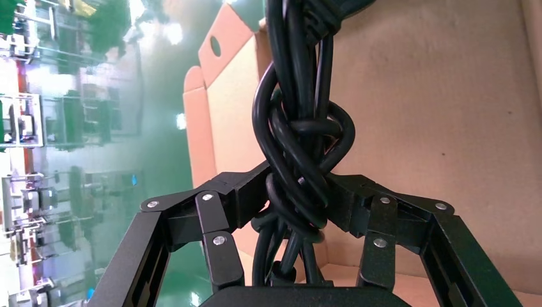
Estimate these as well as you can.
Roughly how far is the spot at pixel (282, 41) from the spot at pixel (177, 213) in the actual scene?
A: 412 millimetres
B: 188 millimetres
C: 904 millimetres
D: 86 millimetres
D
Distance between the spot at pixel (487, 175) and the spot at pixel (285, 81) please
A: 271 millimetres
B: 151 millimetres
B
Estimate the true distance between the spot at pixel (287, 110) and the spot at pixel (309, 144).
A: 19 millimetres
B: 33 millimetres
A
Find the distance between the spot at pixel (287, 110) and the camera.
A: 43 millimetres
B: 25 millimetres
C: 131 millimetres
D: 75 millimetres
C
